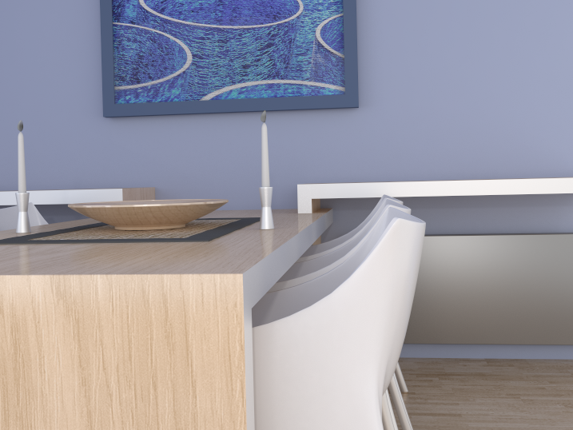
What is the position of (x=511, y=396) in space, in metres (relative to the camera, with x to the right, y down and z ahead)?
(0.87, 0.70, 2.80)

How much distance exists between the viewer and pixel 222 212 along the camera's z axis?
327 cm

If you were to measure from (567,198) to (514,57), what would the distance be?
693 mm

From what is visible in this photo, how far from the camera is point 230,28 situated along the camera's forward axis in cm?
336

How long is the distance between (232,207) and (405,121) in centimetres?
93

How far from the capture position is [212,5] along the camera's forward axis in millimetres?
3369

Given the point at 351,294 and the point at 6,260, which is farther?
the point at 6,260

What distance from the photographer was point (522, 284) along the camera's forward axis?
3.25m

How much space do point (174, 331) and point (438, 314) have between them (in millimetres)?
2370

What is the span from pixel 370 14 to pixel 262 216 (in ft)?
5.47

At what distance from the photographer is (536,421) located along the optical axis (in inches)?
98.6

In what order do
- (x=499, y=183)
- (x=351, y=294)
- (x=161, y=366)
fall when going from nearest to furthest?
(x=161, y=366) < (x=351, y=294) < (x=499, y=183)

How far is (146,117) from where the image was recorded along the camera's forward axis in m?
3.51

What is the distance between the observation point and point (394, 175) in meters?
3.37

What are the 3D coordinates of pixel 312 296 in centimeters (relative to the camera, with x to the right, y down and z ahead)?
(6, 19, 169)

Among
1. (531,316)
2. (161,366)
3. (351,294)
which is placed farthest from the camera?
(531,316)

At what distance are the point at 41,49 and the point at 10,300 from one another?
2.72m

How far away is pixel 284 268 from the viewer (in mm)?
1602

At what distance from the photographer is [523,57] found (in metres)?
3.27

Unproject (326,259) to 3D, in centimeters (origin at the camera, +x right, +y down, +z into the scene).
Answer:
(13, 14, 228)

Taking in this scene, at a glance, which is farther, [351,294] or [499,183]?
[499,183]

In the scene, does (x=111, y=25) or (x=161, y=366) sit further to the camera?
(x=111, y=25)

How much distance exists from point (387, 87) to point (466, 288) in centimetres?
101
